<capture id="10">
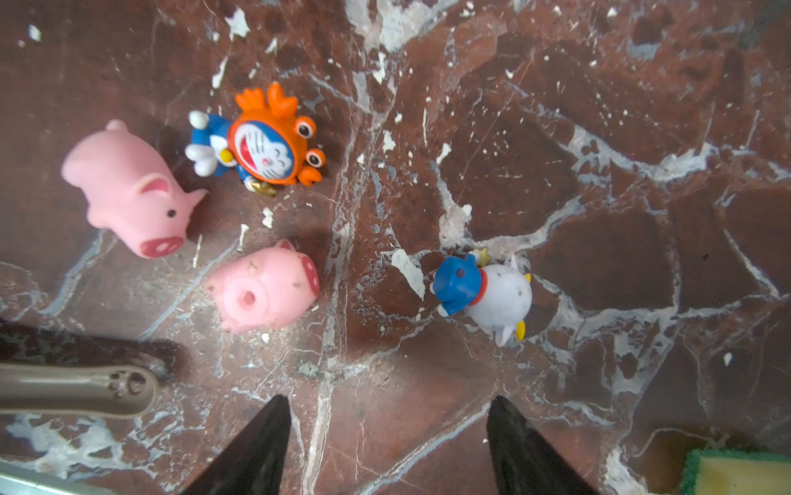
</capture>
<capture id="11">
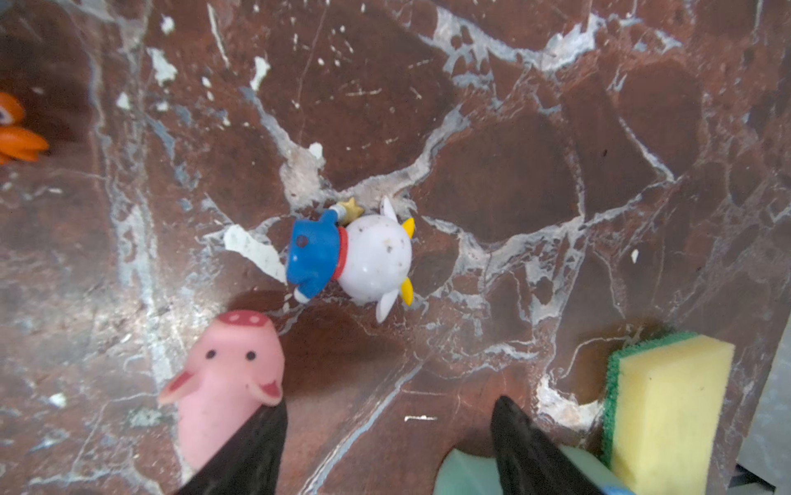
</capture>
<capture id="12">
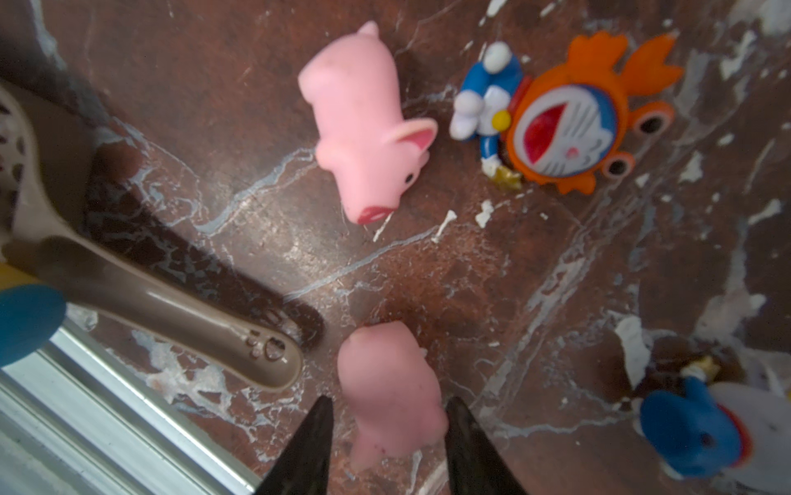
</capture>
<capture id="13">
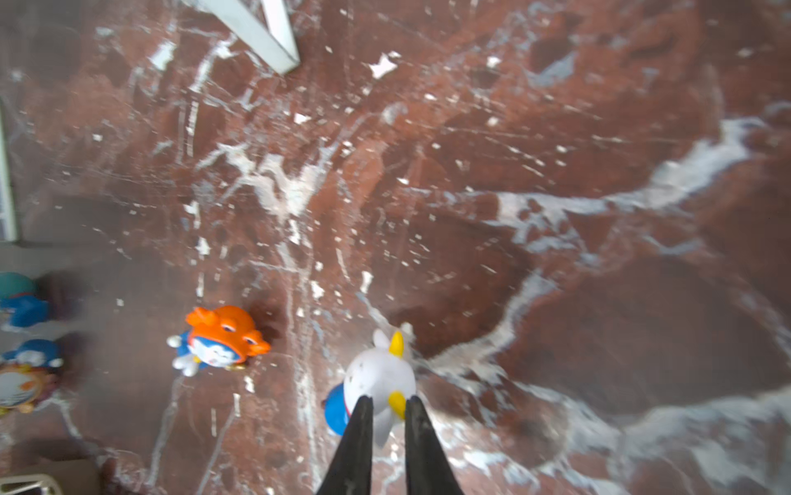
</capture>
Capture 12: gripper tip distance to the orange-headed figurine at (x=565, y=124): 3.7in.
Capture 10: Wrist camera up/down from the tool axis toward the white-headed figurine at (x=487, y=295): Up.
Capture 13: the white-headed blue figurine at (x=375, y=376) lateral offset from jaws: 0.1in left.
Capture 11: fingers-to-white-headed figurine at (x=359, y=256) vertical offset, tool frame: 1.8in up.
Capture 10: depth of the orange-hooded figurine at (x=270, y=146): 4.1in.
